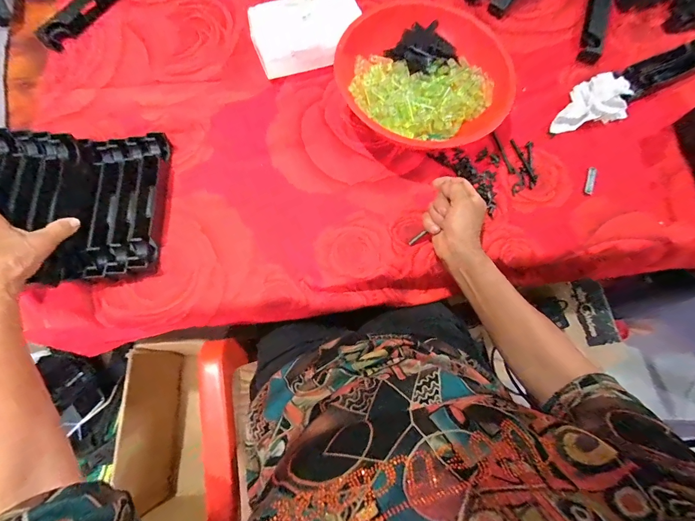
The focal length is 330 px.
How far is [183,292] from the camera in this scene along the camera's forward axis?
0.428 meters

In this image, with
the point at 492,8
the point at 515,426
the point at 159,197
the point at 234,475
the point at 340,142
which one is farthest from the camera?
the point at 492,8

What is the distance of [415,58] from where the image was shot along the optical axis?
1.707 feet

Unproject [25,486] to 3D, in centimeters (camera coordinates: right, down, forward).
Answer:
(-23.8, 16.7, 24.2)

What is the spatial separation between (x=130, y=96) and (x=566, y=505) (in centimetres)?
70.0

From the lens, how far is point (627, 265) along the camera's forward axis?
567 mm

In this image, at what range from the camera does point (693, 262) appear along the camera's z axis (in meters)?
0.525

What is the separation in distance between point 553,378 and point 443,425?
0.182 m

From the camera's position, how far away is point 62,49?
1.707ft

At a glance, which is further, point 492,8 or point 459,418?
point 492,8

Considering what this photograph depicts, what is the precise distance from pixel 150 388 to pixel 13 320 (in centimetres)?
48.8

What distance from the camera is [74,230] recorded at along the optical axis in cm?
39.0

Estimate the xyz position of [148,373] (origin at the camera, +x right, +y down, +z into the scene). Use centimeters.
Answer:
(-42.5, 24.1, 70.1)

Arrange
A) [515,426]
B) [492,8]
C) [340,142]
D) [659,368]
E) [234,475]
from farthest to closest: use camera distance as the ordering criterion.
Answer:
1. [659,368]
2. [492,8]
3. [340,142]
4. [234,475]
5. [515,426]

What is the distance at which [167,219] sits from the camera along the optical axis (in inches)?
17.22

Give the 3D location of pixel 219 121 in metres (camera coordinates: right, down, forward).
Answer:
(-0.197, -0.214, 0.504)

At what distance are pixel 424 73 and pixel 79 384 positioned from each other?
958 millimetres

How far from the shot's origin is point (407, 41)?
523 millimetres

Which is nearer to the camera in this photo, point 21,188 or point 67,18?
point 21,188

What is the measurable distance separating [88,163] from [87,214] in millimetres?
74

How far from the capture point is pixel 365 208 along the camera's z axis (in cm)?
47.5

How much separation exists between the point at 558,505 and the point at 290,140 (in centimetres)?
49.0

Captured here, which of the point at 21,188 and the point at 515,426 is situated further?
the point at 21,188
